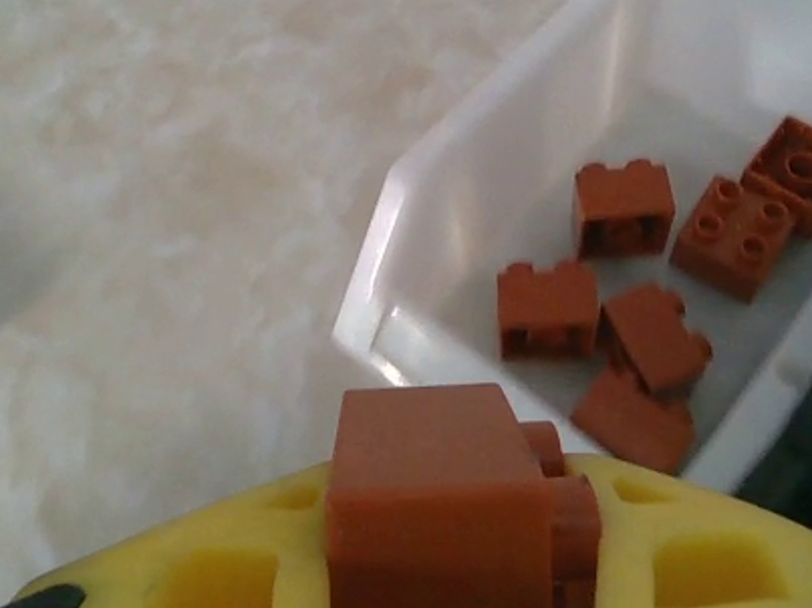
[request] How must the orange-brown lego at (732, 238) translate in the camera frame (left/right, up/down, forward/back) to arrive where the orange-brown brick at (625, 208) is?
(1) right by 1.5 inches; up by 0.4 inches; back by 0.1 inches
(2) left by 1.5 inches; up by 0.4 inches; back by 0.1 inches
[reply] (2) left by 1.5 inches; up by 0.4 inches; back by 0.1 inches
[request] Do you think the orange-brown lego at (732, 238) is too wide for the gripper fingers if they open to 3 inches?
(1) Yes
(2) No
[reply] (2) No
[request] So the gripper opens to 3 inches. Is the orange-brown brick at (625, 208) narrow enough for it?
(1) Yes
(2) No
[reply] (1) Yes
